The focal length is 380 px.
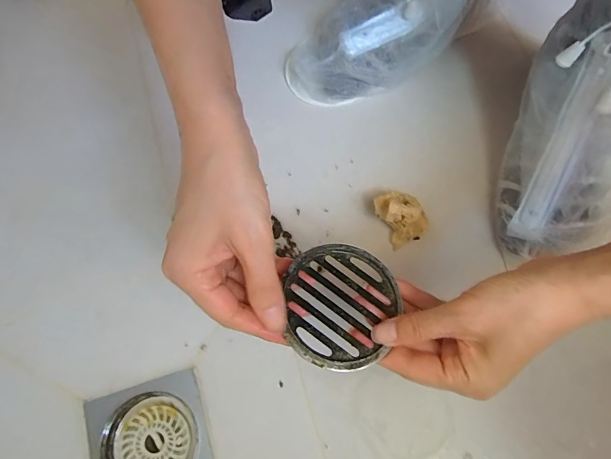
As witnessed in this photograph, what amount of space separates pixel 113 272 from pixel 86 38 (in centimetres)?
29.7

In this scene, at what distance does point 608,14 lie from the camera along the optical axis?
0.841 ft

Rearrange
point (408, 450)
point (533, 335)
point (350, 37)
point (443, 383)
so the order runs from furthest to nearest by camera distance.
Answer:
1. point (350, 37)
2. point (408, 450)
3. point (443, 383)
4. point (533, 335)

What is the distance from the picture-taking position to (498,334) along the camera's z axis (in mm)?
192

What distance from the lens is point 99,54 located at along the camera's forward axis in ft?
1.570

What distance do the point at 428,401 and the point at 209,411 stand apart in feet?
0.605

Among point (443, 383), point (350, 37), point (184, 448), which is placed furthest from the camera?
point (350, 37)

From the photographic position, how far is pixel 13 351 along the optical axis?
35.5cm

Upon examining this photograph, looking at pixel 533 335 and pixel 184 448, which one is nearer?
pixel 533 335

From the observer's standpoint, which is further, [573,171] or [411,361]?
[573,171]

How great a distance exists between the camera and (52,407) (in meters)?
0.335

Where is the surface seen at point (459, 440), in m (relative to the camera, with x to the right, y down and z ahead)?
(0.124, 0.170, 0.291)

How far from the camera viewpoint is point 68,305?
1.210ft

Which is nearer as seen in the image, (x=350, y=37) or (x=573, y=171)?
(x=573, y=171)

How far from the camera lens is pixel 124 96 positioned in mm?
451

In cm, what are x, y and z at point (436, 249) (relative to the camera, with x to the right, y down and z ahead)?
(12.4, 2.0, 35.4)

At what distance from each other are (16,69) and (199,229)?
42.9cm

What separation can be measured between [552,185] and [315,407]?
0.275m

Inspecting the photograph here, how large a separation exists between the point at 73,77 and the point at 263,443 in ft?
1.473

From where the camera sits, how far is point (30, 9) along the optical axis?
506mm

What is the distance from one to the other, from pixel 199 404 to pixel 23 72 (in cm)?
42.8

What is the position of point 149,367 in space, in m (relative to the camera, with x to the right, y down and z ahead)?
(-0.139, 0.124, 0.347)

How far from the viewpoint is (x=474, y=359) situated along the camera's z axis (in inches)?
7.88
